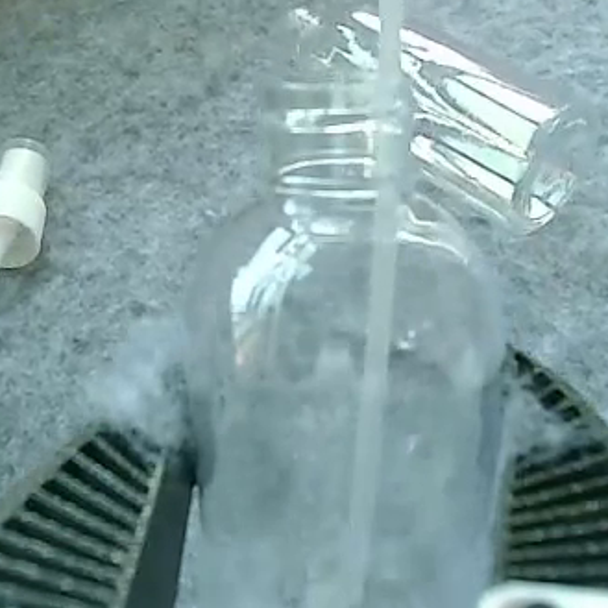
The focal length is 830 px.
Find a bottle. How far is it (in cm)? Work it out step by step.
Pixel: (279, 289)
Edge pixels: (187, 366), (499, 366)
Apparent size = 499 - 187 = 312 px
True size: about 3.9 cm
Depth = focal length * true size / apparent size = 830 * 3.9 / 312 = 10.4 cm
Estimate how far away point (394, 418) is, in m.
0.097
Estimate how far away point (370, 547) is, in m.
0.096
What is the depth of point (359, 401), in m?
0.096
